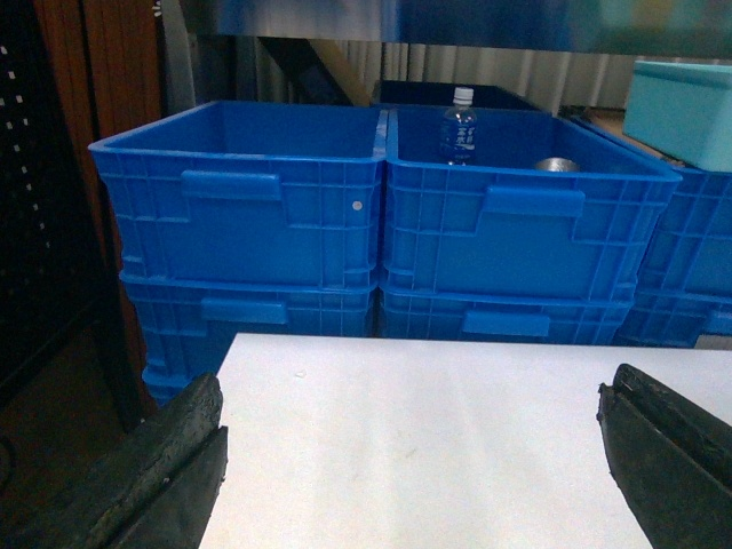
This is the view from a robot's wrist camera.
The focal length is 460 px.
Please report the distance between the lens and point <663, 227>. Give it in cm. Point <663, 227> sits about 55.7 centimeters away.
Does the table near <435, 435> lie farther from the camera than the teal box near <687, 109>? no
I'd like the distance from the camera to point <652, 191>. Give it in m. I'd say 0.492 meters.
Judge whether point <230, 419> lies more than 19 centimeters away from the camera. yes
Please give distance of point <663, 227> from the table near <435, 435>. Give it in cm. About 38.2 centimeters, straight-line.
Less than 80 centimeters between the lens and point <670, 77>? yes
